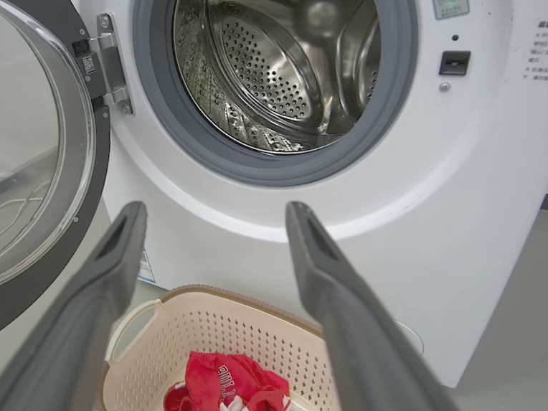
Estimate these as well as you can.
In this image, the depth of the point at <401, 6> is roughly 0.342 metres.
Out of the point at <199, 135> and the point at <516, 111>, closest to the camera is the point at <516, 111>.
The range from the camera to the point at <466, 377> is 0.620 metres.
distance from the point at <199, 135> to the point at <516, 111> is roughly 0.371 metres
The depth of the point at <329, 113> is 0.816 metres.
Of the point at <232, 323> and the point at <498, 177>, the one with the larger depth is the point at <232, 323>.
